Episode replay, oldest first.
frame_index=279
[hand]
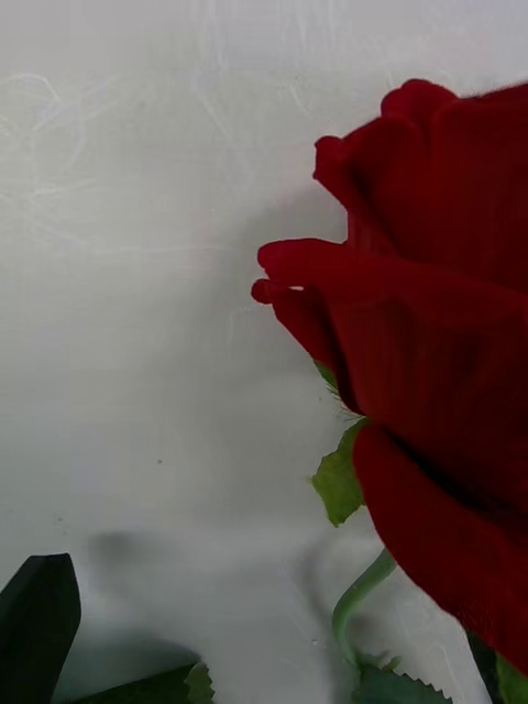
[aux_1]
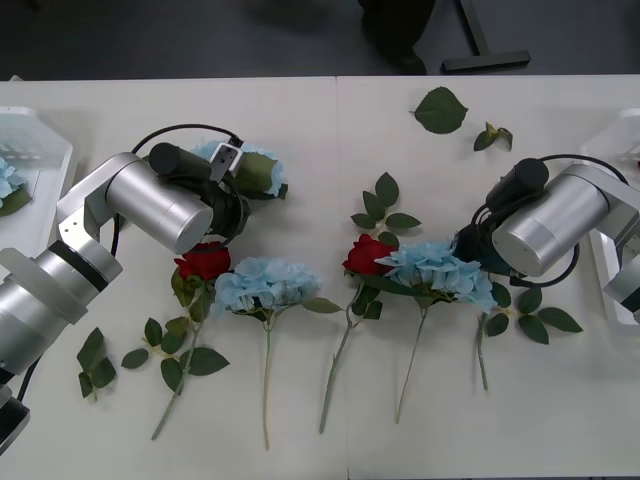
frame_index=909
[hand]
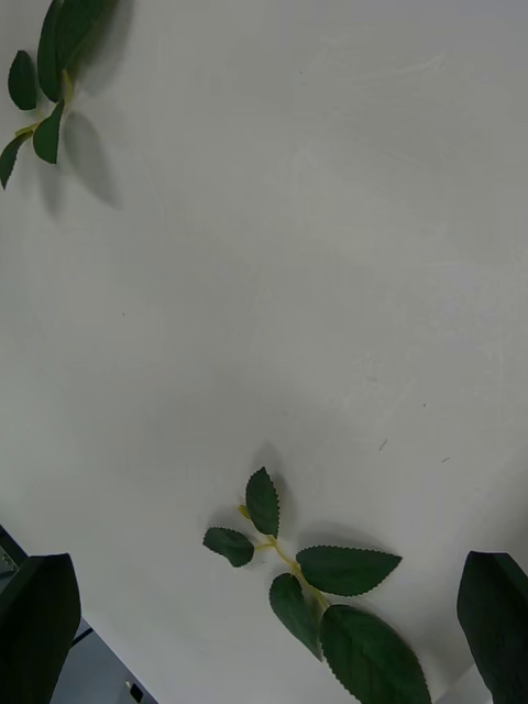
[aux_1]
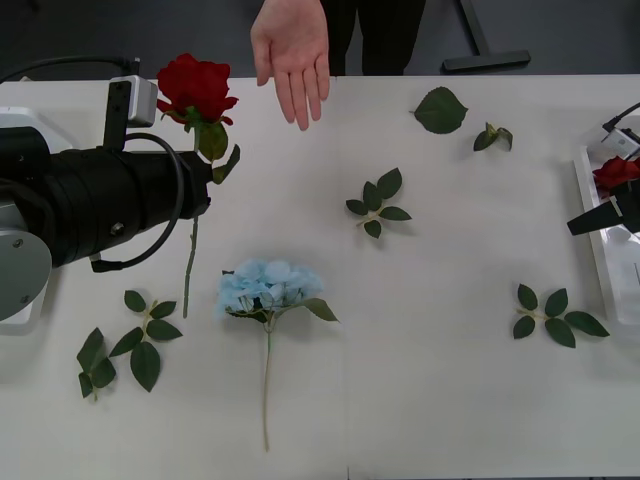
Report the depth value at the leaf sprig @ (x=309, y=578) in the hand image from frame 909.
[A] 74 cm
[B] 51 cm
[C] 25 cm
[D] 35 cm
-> C
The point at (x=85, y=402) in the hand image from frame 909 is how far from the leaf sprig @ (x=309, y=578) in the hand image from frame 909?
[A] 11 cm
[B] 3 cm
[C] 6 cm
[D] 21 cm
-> D
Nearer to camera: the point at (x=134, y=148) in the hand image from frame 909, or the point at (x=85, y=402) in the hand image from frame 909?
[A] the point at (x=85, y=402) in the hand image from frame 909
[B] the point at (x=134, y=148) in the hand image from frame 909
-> B
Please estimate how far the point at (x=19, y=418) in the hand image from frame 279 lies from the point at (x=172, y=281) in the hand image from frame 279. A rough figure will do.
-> 5 cm
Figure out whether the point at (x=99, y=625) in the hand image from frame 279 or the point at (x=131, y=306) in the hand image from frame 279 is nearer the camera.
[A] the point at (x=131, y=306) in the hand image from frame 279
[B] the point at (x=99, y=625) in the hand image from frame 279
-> A
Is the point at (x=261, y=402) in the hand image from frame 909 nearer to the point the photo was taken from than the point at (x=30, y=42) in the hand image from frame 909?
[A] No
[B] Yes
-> B
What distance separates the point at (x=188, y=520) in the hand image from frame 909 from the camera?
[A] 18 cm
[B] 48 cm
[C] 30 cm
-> C
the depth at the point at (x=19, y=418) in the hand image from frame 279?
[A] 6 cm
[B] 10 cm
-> B
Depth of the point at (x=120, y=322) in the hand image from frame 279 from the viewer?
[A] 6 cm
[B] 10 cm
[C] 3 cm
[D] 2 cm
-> B
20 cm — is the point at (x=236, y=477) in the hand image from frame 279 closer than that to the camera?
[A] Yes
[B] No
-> A
